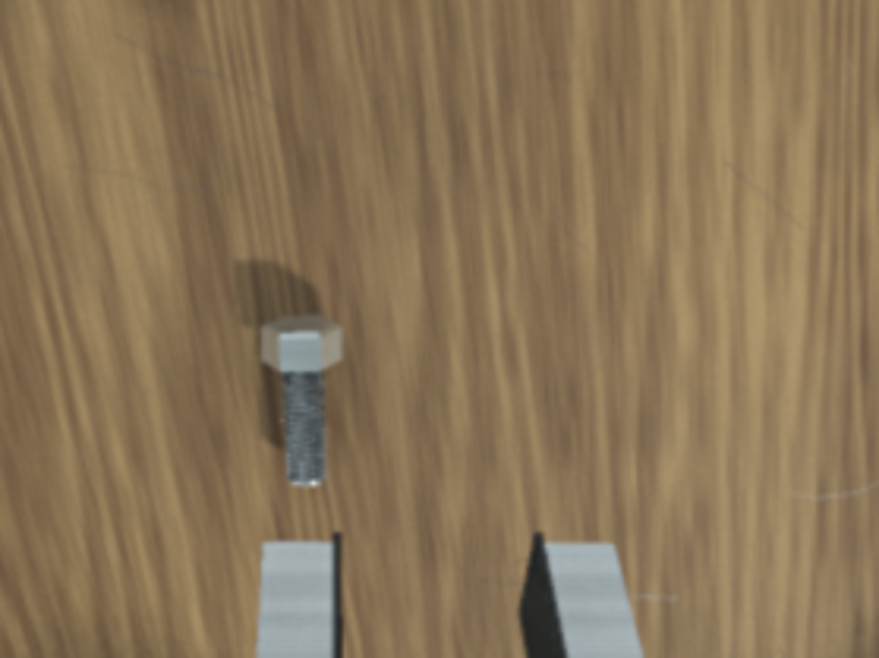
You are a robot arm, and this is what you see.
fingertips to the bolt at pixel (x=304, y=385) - 5.4 cm
